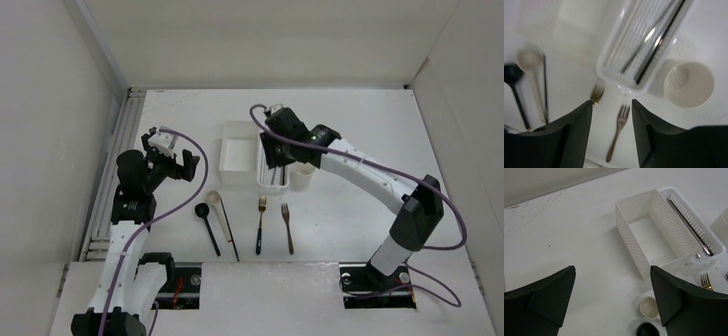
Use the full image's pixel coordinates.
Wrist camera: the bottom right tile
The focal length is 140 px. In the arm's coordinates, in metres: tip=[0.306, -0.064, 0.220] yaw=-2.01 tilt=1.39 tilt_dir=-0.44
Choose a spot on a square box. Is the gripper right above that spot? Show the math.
Square box: pixel (630, 241)
Where the gripper would land: (616, 301)
Error right in the picture ~ 0.036 m
Error up in the picture ~ 0.132 m
Picture right, in the arm's axes = (cos(yaw), sin(yaw)) = (cos(-2.01), sin(-2.01)) = (-0.425, -0.905)
Picture up, in the arm's axes = (-sin(yaw), cos(yaw)) = (0.905, -0.425)
Move = error right * picture right + error up * picture up = 0.036 * (-0.425, -0.905) + 0.132 * (0.905, -0.425) = (0.104, -0.089) m
Goal = tip + move = (0.306, -0.064) + (0.104, -0.089) = (0.410, -0.153) m
Length of the move = sqrt(0.104**2 + (-0.089)**2) = 0.137 m
Lined up (within 0.02 m)? 0.137 >= 0.02, so no
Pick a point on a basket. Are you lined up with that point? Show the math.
Basket: pixel (714, 243)
Where the gripper would land: (616, 301)
Error right in the picture ~ 0.265 m
Error up in the picture ~ 0.142 m
Picture right, in the arm's axes = (cos(yaw), sin(yaw)) = (cos(-2.01), sin(-2.01)) = (-0.425, -0.905)
Picture up, in the arm's axes = (-sin(yaw), cos(yaw)) = (0.905, -0.425)
Move = error right * picture right + error up * picture up = 0.265 * (-0.425, -0.905) + 0.142 * (0.905, -0.425) = (0.016, -0.300) m
Goal = tip + move = (0.306, -0.064) + (0.016, -0.300) = (0.322, -0.364) m
Length of the move = sqrt(0.016**2 + (-0.300)**2) = 0.300 m
Lined up (within 0.02 m)? 0.300 >= 0.02, so no
